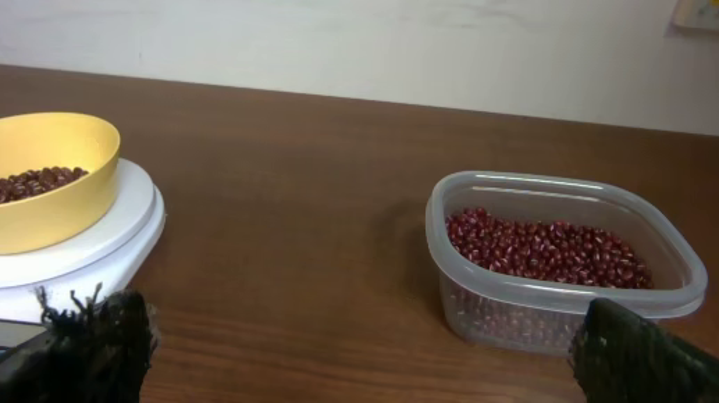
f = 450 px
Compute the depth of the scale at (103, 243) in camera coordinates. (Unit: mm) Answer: 295 mm.
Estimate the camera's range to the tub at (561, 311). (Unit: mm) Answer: 237 mm.
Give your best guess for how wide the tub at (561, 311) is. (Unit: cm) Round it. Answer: 15 cm.
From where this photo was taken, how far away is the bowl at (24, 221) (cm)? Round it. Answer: 26 cm.
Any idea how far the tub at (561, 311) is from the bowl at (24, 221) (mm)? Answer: 305 mm.
